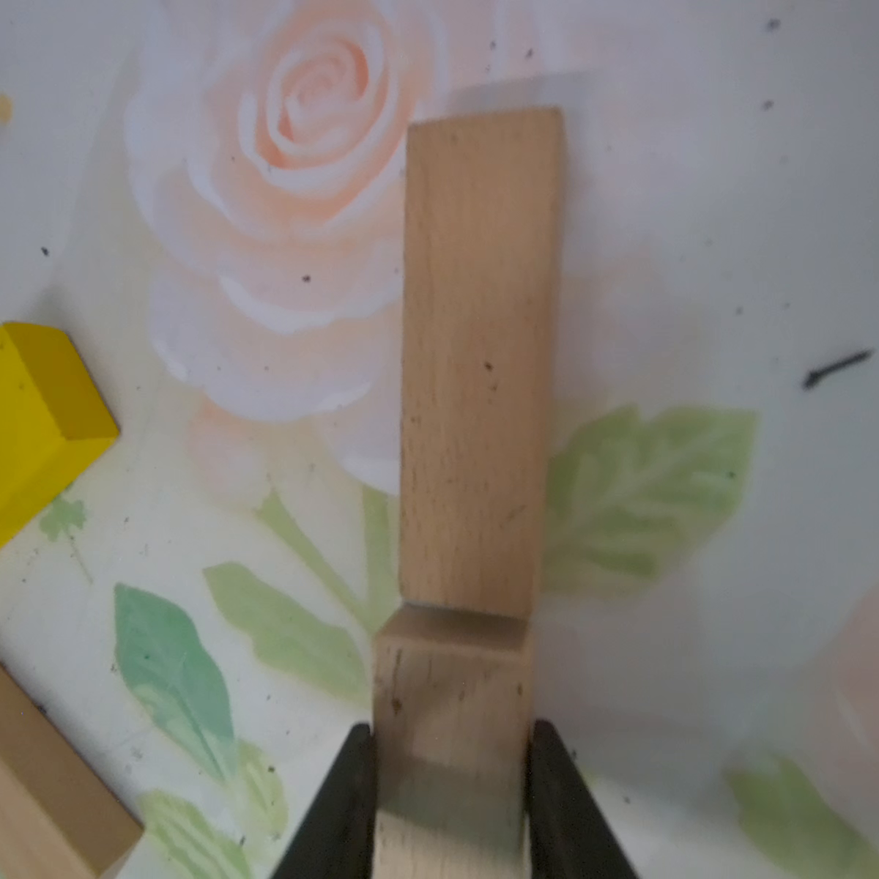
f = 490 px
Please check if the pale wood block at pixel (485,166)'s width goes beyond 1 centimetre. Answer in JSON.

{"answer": true}

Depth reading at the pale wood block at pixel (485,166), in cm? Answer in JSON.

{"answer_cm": 7.8}

